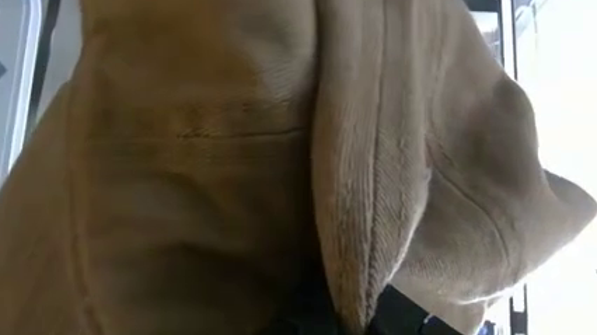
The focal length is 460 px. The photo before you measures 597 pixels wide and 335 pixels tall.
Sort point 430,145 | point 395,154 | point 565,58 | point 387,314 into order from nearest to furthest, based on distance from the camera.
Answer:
point 387,314
point 395,154
point 430,145
point 565,58

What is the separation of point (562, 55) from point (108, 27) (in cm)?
425.3

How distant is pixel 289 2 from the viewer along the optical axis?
0.100m

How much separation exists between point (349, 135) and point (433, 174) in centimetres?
3.6

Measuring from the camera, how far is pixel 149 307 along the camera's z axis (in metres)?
0.099

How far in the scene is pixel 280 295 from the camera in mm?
102

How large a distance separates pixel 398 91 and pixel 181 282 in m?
0.064

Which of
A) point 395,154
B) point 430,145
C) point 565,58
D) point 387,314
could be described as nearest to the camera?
point 387,314

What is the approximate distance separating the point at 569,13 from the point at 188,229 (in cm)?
437.9

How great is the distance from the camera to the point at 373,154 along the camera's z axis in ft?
0.306

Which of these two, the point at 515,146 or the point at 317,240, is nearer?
the point at 317,240

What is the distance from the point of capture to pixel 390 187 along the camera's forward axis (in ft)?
0.301

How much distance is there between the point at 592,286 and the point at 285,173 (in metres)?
3.850

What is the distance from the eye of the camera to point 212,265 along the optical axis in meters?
0.101

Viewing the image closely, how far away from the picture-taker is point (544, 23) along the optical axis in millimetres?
3845

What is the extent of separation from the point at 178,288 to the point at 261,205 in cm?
2.6

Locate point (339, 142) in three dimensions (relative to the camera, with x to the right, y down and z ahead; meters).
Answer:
(0.008, -0.005, 0.092)

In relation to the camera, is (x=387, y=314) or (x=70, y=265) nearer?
(x=387, y=314)

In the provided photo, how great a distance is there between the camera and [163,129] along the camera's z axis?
0.343 feet

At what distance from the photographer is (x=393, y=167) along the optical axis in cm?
9.3

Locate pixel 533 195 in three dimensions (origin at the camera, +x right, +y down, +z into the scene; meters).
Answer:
(0.067, 0.008, 0.129)

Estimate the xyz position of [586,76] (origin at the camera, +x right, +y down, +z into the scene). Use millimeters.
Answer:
(2205, -693, 3490)

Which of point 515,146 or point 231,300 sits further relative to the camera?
point 515,146
